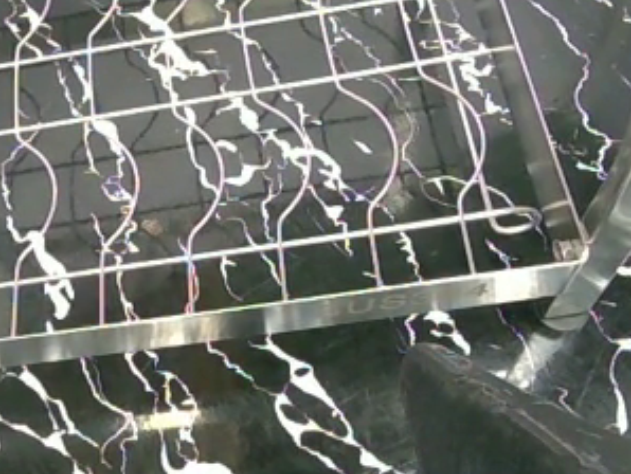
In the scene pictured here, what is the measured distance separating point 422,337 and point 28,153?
226 mm

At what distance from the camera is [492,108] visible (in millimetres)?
436

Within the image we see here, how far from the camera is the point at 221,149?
0.428 metres

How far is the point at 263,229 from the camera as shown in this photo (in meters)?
0.407

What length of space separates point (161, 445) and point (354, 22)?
250 millimetres

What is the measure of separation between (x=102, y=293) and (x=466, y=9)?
9.74 inches

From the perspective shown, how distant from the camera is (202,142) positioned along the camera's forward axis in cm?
43.1

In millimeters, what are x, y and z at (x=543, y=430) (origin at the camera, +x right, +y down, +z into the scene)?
(27, 24, 105)

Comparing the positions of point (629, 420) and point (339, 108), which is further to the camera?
point (339, 108)

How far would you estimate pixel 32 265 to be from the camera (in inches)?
15.74

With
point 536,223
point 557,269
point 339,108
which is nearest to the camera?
point 557,269

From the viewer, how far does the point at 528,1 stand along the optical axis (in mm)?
465

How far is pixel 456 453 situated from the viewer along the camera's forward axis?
5.04 inches

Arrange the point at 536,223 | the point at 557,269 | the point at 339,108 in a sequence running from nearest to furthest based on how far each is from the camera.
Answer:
the point at 557,269 < the point at 536,223 < the point at 339,108

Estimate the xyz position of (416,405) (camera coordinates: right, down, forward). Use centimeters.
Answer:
(1.7, 3.0, 14.9)

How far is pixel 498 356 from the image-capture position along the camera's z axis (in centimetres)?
37.7

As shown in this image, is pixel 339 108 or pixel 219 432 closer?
pixel 219 432

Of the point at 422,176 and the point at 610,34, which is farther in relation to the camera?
the point at 610,34

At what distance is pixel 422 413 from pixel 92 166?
1.048ft

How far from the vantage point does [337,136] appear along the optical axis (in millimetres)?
431

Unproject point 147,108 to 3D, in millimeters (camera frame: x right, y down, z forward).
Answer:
(-91, -69, 439)

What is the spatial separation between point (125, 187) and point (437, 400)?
0.311 meters

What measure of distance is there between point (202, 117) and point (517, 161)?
0.524ft
